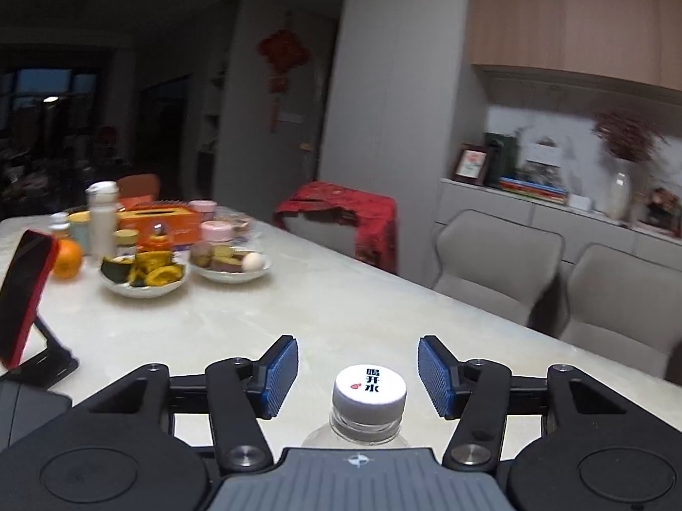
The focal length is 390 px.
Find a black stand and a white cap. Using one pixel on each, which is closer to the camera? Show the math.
Black stand: at (41, 371), depth ≈ 30.8 cm
White cap: at (368, 395), depth ≈ 14.0 cm
Compare the depths: 14.0 < 30.8
Answer: white cap
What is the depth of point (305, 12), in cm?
299.9
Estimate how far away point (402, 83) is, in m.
1.645
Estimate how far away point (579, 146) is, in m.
1.462
